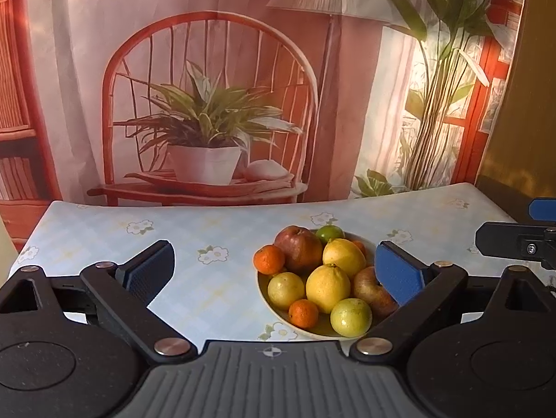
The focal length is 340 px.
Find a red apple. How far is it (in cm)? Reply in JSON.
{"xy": [301, 247], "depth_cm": 40.5}
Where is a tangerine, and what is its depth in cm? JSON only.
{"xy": [268, 260], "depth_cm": 38.6}
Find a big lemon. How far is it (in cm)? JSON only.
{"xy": [326, 285], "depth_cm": 34.8}
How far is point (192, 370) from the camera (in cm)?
5.3
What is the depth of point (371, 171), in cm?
70.9
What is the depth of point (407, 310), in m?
0.070
